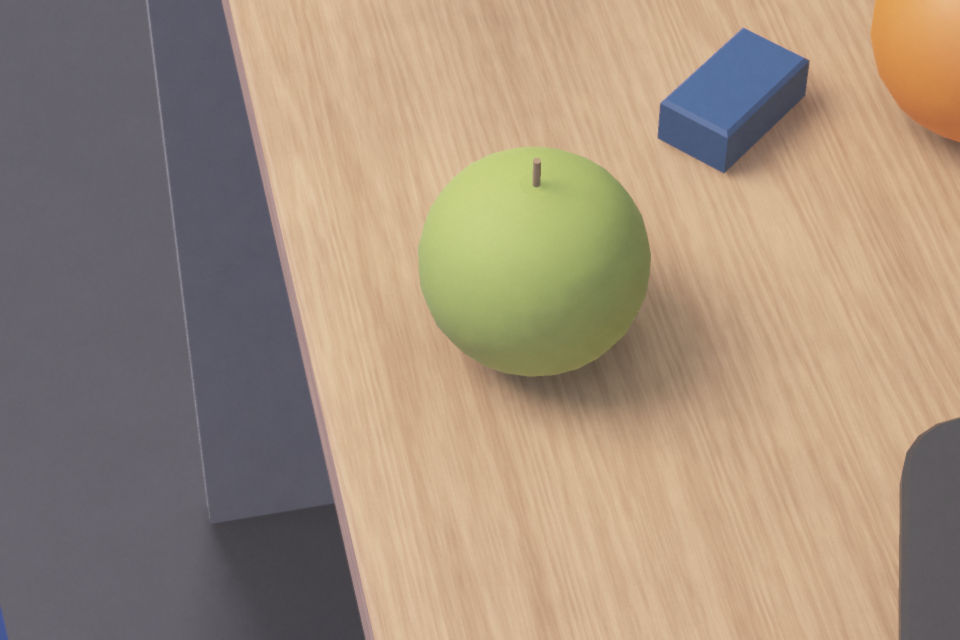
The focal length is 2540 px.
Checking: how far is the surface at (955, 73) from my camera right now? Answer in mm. 843 mm.
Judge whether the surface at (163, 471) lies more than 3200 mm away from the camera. No.
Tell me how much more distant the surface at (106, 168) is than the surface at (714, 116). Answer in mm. 1215 mm.
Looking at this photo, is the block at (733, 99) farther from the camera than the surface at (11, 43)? No.
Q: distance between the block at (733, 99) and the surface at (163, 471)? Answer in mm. 1061 mm.
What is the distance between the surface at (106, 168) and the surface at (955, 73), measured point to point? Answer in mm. 1327 mm.
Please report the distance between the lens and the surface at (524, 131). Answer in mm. 893 mm.
